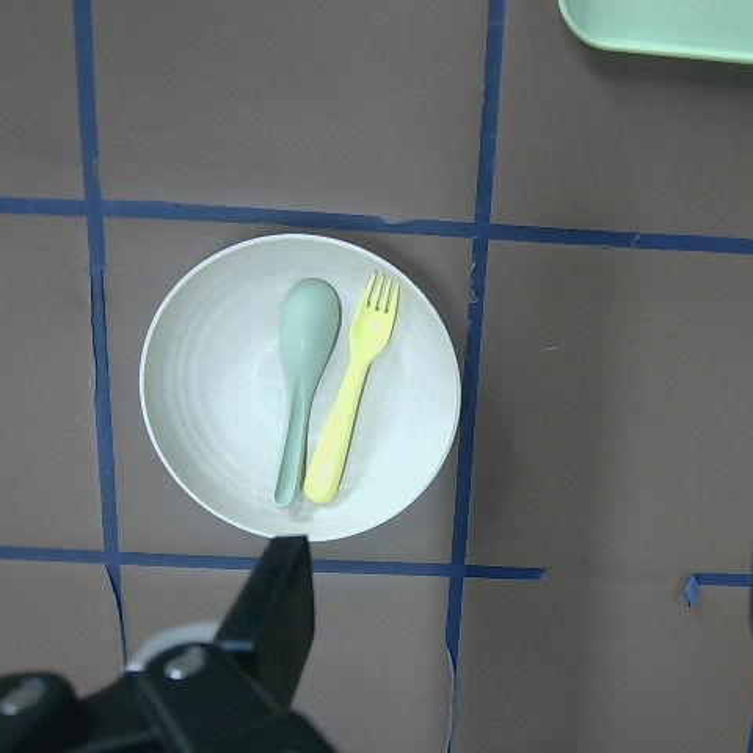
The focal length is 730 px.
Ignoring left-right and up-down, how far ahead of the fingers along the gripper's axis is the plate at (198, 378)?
311 mm
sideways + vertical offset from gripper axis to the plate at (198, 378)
199 mm left and 30 mm down
